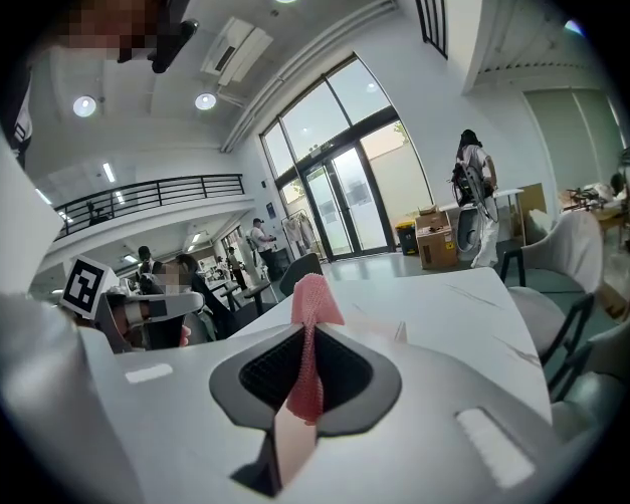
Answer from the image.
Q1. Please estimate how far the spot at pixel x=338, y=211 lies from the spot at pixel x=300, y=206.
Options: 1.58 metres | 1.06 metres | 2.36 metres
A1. 1.06 metres

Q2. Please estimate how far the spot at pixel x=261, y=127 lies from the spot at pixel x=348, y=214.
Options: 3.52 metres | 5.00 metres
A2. 3.52 metres

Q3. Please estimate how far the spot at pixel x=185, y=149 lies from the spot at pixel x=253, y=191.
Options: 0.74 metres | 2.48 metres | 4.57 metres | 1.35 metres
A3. 2.48 metres

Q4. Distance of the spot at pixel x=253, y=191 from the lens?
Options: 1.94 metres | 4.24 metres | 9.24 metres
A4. 4.24 metres

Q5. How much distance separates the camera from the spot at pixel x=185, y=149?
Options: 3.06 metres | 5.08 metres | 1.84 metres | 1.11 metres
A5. 3.06 metres

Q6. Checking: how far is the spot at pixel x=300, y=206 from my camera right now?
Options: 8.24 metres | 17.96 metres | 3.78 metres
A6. 3.78 metres

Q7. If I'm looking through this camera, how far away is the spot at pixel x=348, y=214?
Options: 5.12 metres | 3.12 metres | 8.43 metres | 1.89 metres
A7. 3.12 metres

